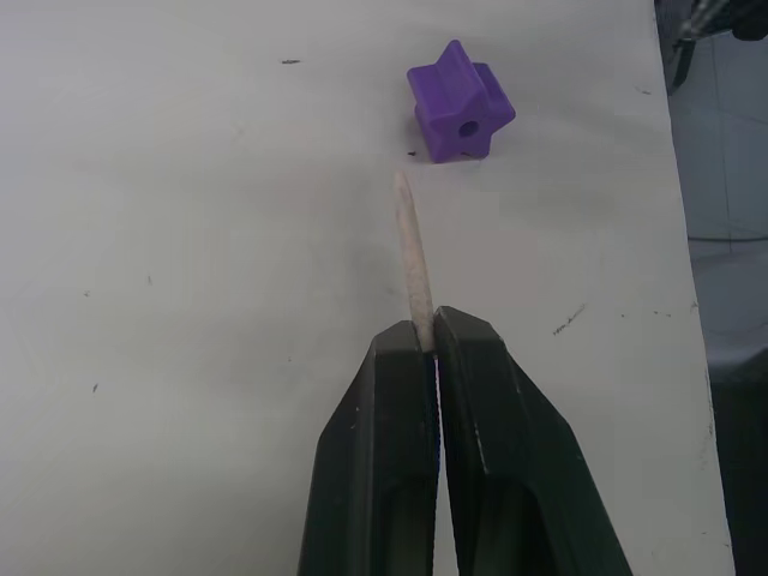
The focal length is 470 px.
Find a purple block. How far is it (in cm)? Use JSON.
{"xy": [462, 105], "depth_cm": 15.4}
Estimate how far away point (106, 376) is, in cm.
12.0
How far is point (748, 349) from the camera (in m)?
0.284
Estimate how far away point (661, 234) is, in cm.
16.3
